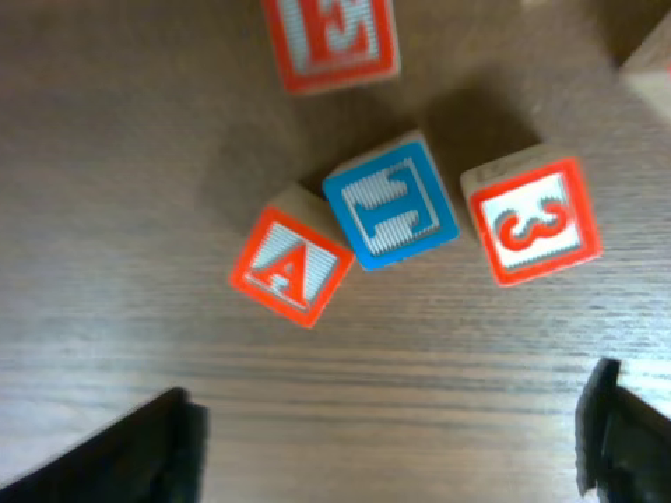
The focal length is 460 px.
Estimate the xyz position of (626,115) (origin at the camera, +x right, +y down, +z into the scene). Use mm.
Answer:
(93, -43, 137)

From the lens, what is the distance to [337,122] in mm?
153

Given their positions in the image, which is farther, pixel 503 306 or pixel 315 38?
pixel 503 306

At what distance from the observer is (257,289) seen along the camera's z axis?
0.144 m

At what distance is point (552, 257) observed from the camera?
12.6 centimetres

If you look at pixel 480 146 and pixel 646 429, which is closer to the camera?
pixel 646 429

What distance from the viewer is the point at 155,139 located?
0.543ft

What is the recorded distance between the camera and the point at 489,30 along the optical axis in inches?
5.34

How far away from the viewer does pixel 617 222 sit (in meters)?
0.148

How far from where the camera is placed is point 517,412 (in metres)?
0.180

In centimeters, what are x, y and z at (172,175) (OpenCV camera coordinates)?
(-5.9, -2.8, 16.9)

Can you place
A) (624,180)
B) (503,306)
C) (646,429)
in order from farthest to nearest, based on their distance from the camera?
(503,306)
(624,180)
(646,429)

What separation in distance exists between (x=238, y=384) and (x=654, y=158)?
180 millimetres

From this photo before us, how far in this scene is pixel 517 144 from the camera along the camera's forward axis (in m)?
0.146

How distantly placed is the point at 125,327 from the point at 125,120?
0.085 metres

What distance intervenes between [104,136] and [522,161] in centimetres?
14.4

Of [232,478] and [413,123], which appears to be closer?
[413,123]

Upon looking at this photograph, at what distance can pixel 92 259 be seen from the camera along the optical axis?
0.616 feet

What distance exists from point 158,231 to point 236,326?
48 millimetres

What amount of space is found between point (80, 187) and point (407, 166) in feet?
0.418

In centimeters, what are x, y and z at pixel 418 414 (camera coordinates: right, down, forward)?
(3.5, 6.8, 18.8)

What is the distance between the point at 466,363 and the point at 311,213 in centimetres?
8.8

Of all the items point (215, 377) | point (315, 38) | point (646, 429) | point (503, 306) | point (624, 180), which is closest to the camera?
point (646, 429)
